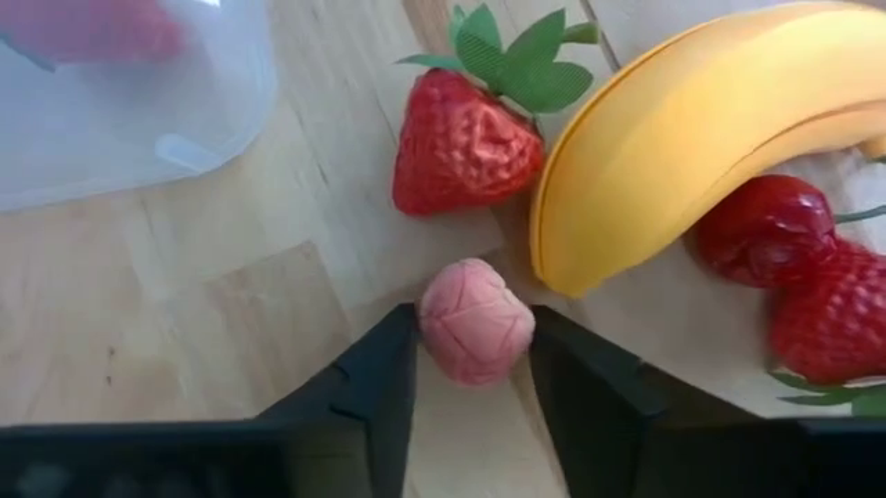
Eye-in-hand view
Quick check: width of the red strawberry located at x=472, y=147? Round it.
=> 3 centimeters.
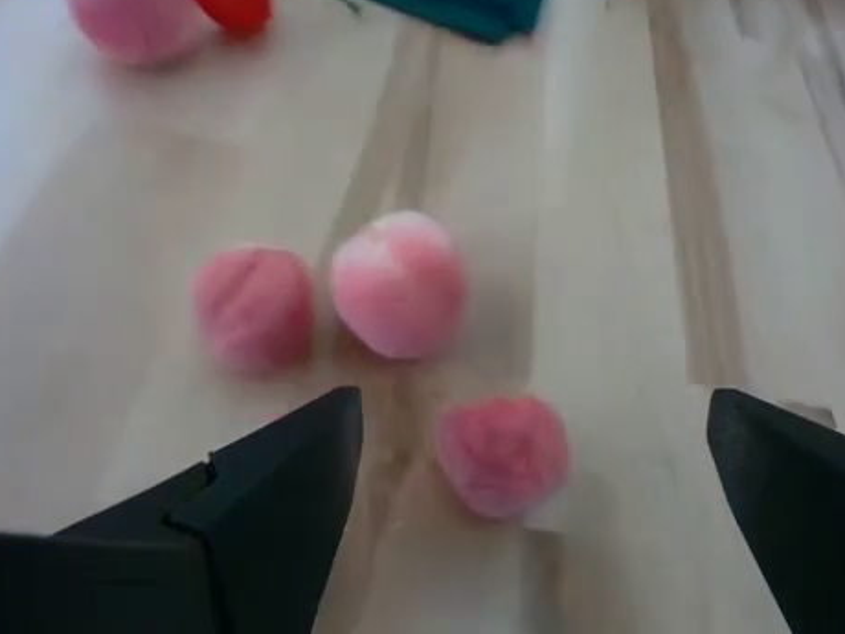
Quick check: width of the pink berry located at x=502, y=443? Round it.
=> 3 centimeters.
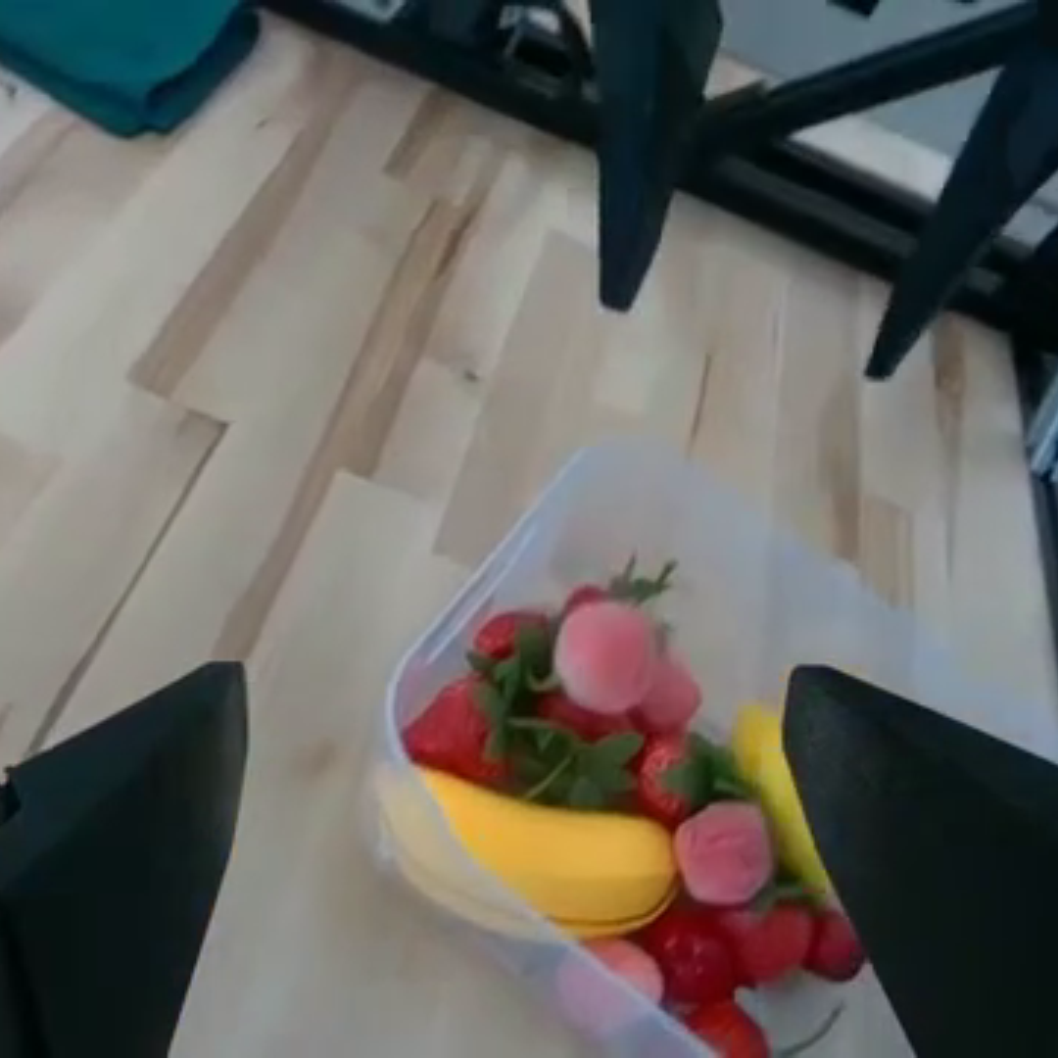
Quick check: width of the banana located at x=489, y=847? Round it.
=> 3 centimeters.
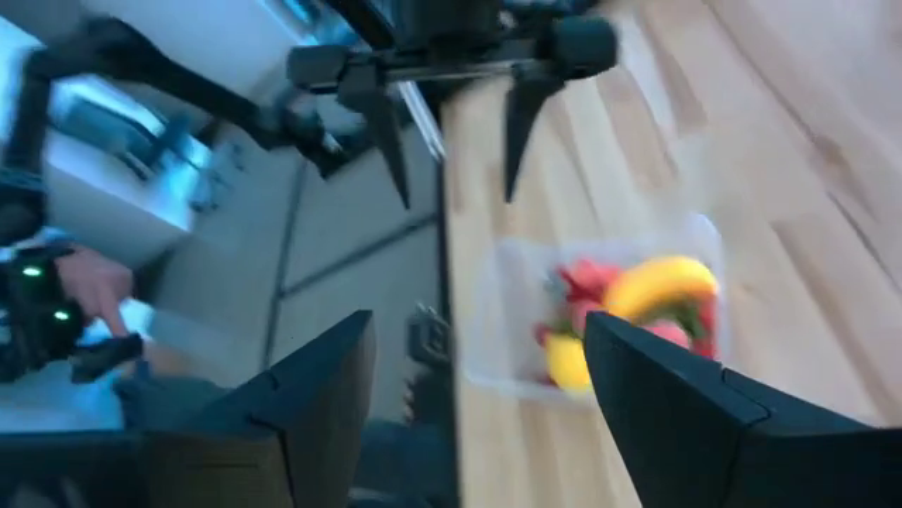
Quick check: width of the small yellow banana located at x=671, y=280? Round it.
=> 4 centimeters.
